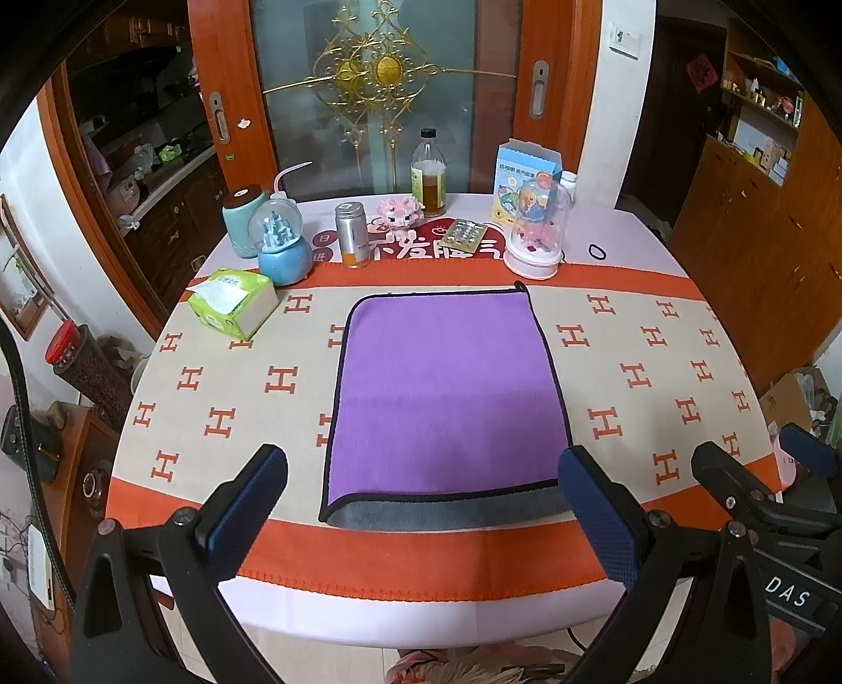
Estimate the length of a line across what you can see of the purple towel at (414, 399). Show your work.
Real size: about 29.4 cm
Opposite edges: (333, 413), (555, 376)
Apparent size = sqrt((555 - 333)^2 + (413 - 376)^2) = 225 px
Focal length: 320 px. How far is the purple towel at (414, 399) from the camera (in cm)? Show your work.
Distance from the camera = focal length * real size / apparent size = 320 * 29.4 / 225 = 41.8 cm
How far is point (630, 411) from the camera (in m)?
0.38
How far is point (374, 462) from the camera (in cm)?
35.0
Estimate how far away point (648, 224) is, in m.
2.17
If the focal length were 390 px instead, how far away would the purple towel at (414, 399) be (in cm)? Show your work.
Distance from the camera = focal length * real size / apparent size = 390 * 29.4 / 225 = 51.0 cm
